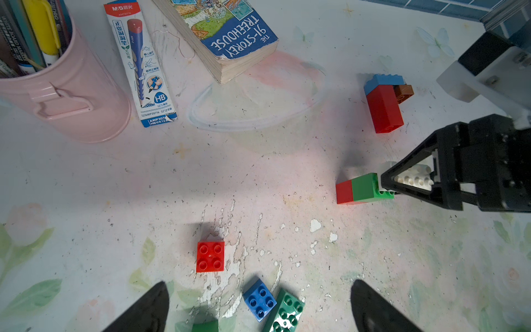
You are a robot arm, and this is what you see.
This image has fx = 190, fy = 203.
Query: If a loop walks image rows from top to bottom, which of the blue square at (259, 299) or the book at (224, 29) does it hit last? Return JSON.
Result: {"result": "the blue square"}
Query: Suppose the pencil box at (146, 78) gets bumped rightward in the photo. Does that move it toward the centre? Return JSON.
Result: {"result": "yes"}
